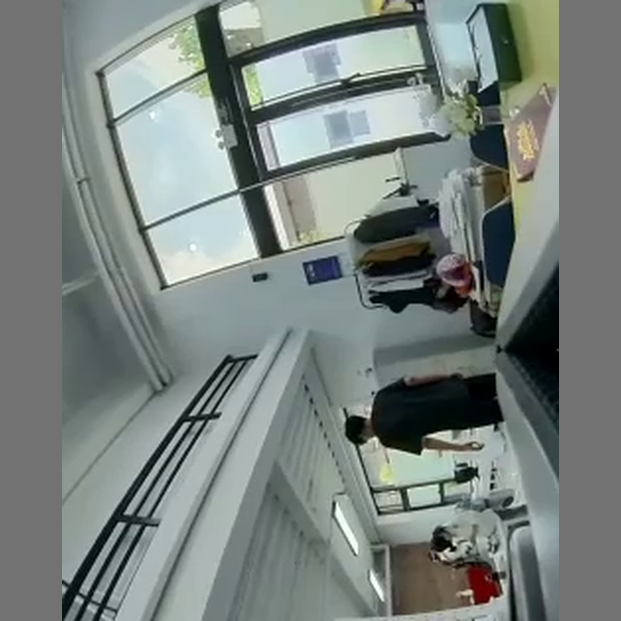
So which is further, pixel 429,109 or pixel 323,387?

pixel 323,387

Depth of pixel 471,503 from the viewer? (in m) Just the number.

2.68

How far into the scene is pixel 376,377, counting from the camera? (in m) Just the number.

3.66

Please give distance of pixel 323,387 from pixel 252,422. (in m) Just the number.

2.02

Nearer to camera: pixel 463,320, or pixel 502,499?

pixel 502,499

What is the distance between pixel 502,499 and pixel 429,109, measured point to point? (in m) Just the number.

3.85

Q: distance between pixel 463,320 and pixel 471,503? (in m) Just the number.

2.32

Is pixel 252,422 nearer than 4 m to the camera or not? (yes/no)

yes

